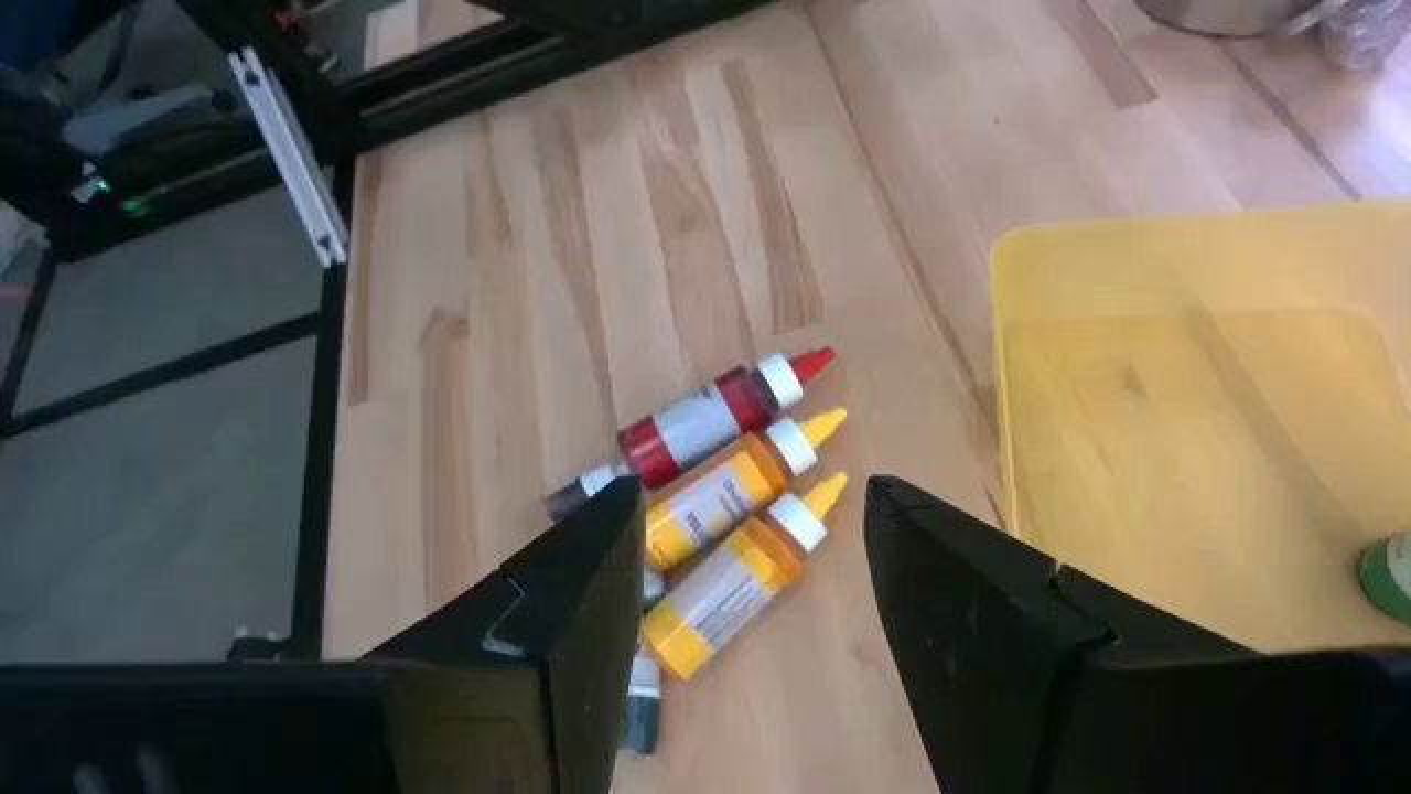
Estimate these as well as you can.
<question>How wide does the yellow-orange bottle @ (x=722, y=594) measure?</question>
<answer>3.2 centimeters</answer>
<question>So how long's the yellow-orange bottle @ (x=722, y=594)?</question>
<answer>11.8 centimeters</answer>
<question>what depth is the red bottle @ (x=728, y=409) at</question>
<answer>35.9 centimeters</answer>
